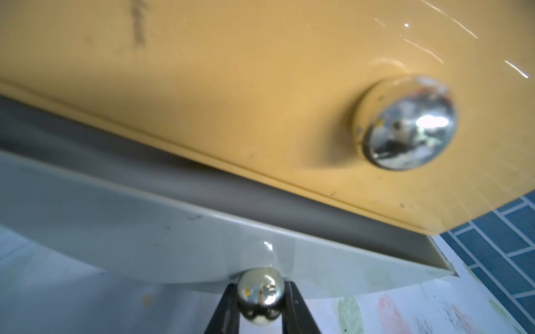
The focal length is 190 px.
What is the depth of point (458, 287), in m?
0.307
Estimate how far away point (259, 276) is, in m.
0.084
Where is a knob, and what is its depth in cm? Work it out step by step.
Pixel: (404, 128)
Edges: (390, 78), (418, 166)
Span in the image = √((418 − 390)² + (166 − 78)²) = 92 px
Real span ≈ 2.2 cm
Depth = focal length × real span / span in the image = 190 × 2.2 / 92 = 4.5 cm
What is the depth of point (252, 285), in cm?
8.3
